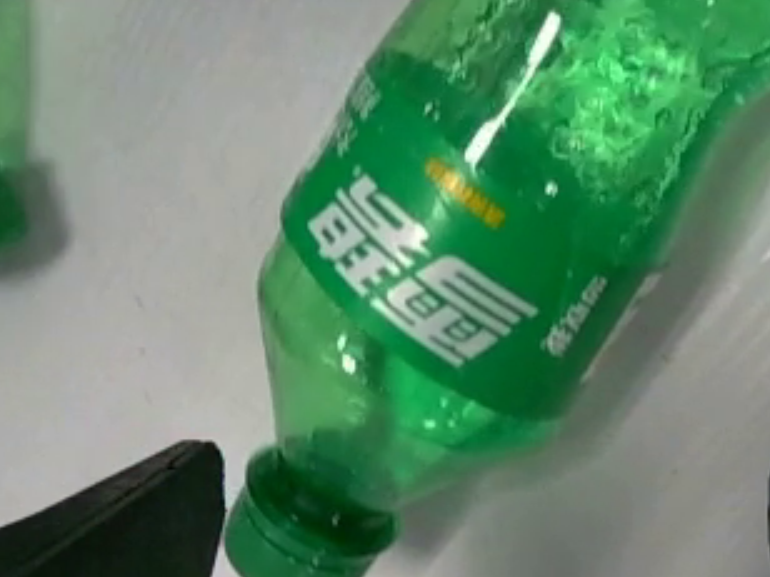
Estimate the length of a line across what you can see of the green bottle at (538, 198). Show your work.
Physical size ≈ 5.6 cm
Edge pixels: (349, 99), (661, 263)
Size in pixels = sqrt((661 - 349)^2 + (263 - 99)^2) = 352 px
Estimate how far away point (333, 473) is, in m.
0.176
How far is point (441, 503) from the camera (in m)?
0.219
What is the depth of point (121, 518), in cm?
11.5
